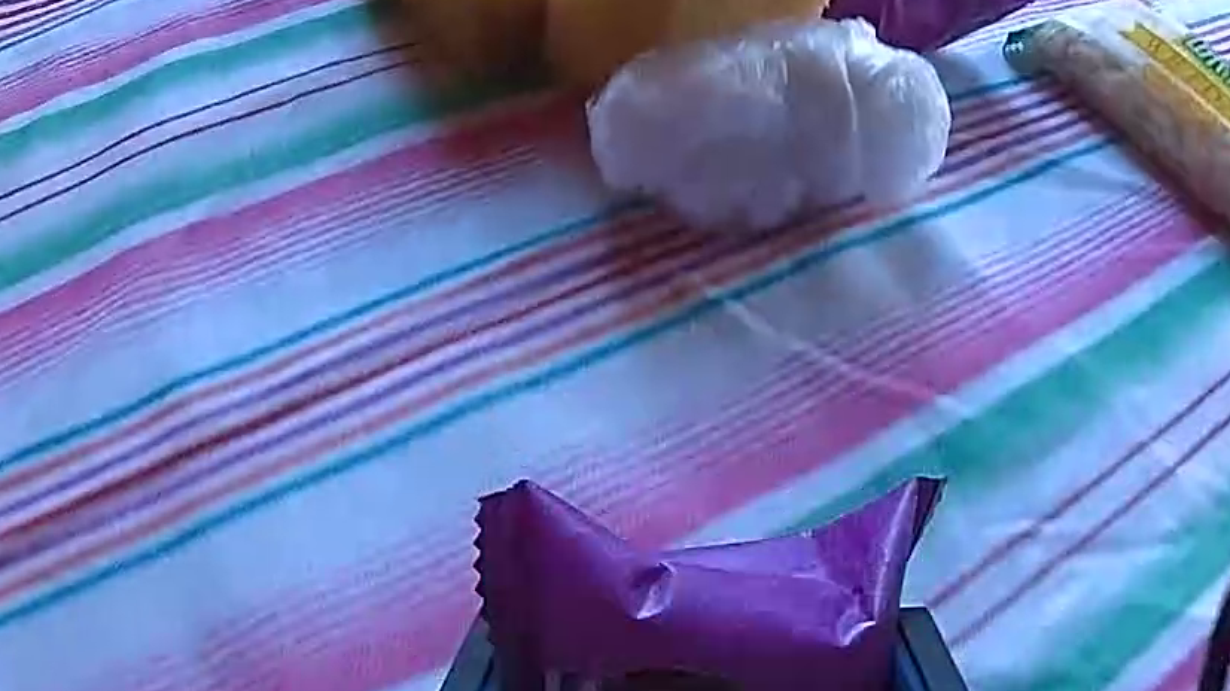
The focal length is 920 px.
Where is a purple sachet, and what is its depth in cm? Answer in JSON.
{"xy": [708, 687], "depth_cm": 9.5}
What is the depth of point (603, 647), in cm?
9.5
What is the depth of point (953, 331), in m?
0.18
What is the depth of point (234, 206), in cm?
17.6
